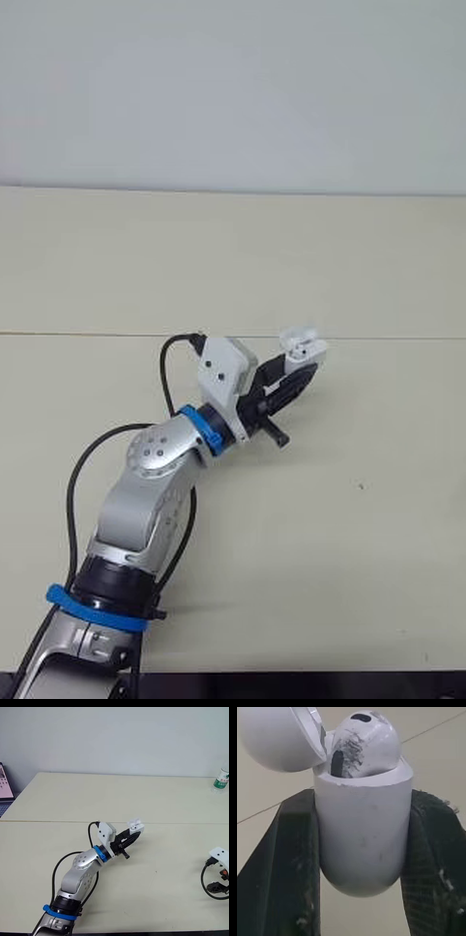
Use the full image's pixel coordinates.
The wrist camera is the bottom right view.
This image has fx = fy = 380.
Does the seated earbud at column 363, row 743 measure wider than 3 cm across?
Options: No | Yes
No
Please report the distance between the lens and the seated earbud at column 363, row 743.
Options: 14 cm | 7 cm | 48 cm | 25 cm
7 cm
